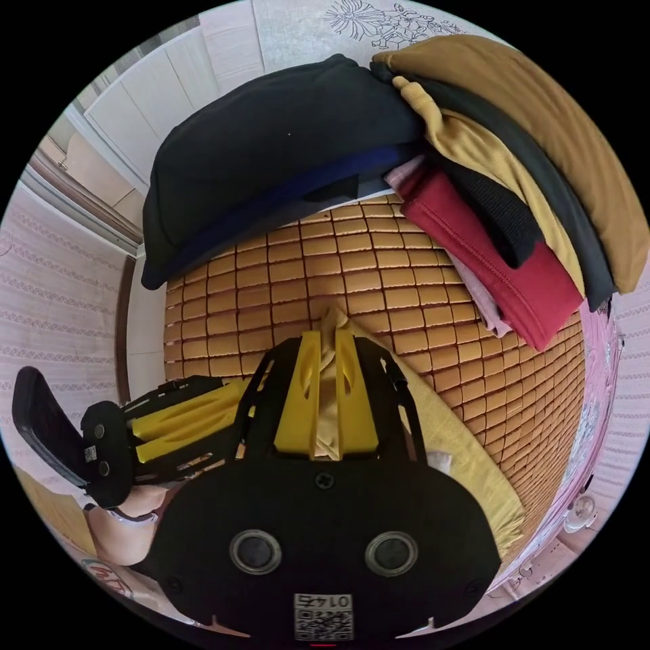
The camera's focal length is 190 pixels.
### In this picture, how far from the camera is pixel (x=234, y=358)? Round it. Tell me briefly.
The z-distance from the camera to pixel (x=234, y=358) is 18 cm.

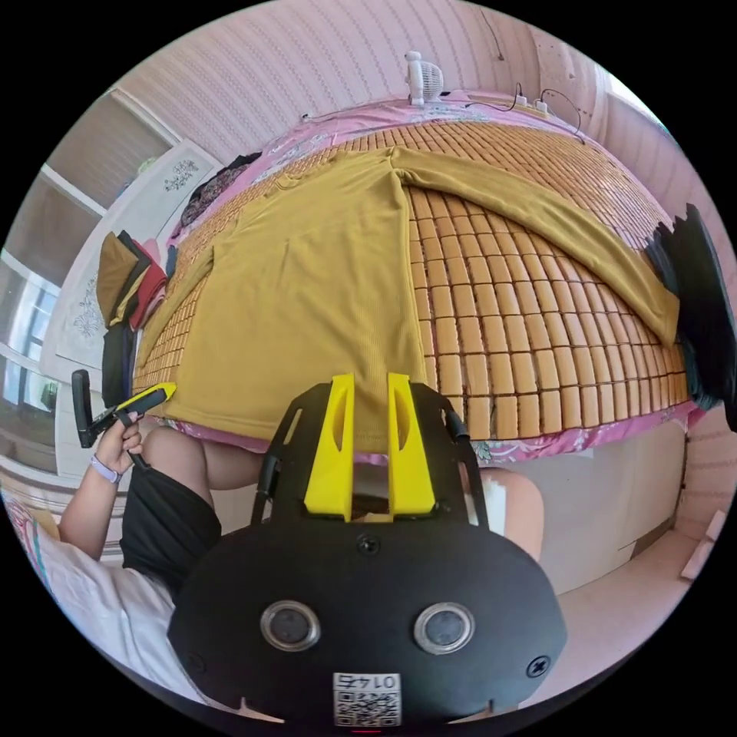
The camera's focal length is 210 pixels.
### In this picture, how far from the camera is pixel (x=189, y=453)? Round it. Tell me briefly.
The z-distance from the camera to pixel (x=189, y=453) is 39 cm.

